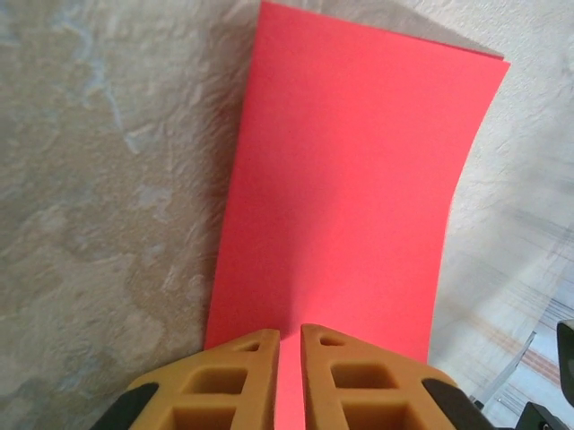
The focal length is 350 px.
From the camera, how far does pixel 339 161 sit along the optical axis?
67 millimetres

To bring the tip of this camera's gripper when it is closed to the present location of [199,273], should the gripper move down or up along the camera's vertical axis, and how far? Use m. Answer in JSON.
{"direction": "up", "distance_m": 0.022}

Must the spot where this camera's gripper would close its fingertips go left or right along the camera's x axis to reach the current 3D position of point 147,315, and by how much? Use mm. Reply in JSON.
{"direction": "left", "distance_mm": 26}

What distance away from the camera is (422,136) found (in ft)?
0.26

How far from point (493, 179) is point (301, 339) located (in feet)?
0.37

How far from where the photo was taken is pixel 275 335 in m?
0.09

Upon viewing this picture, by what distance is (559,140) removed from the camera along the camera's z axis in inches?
7.21

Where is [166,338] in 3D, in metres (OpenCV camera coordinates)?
(-0.023, 0.025, 0.069)

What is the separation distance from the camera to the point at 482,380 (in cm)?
40.5

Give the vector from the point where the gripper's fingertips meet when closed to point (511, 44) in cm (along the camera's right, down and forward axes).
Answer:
(7.0, -8.6, 1.3)

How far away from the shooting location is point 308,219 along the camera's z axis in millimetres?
69

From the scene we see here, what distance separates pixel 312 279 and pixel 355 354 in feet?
0.06

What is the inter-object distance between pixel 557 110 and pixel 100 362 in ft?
0.66

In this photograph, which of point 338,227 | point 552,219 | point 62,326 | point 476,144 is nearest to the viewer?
point 62,326

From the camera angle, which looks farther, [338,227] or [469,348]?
[469,348]

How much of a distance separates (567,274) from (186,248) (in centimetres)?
62.4

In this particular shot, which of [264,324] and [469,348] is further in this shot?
[469,348]

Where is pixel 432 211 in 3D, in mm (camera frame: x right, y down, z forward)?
(42, 0, 98)

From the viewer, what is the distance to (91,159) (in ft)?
0.15

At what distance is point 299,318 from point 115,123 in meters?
0.06

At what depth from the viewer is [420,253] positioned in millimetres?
104

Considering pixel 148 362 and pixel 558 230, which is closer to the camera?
pixel 148 362

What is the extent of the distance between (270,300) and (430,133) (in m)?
0.05

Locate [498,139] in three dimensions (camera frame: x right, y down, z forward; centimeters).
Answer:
(8.1, -2.8, 13.1)

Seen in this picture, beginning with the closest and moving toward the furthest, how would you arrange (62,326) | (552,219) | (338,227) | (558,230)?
(62,326) → (338,227) → (552,219) → (558,230)

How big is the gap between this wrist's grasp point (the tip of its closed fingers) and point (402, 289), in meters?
0.04

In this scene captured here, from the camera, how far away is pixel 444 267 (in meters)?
0.15
